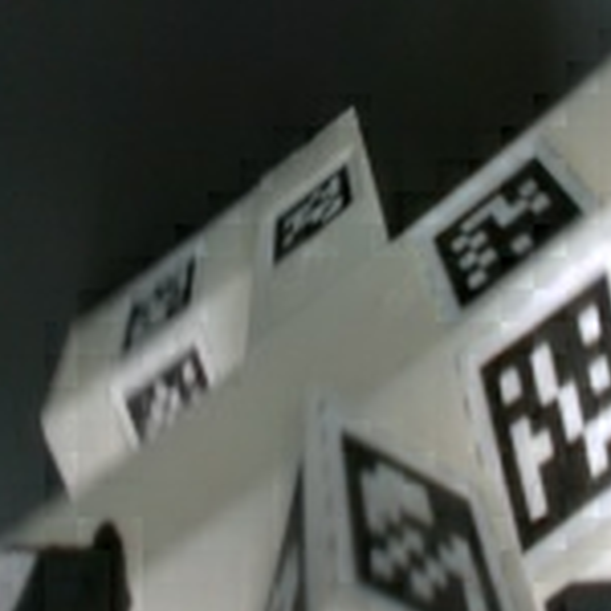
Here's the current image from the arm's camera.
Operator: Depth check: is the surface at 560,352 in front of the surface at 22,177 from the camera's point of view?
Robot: yes
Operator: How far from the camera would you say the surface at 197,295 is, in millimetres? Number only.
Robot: 161
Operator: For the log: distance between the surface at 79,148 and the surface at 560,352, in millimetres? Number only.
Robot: 139
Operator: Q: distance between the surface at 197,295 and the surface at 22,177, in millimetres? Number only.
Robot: 60
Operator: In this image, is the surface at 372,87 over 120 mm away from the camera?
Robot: yes
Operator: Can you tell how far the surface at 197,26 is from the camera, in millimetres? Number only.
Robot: 177
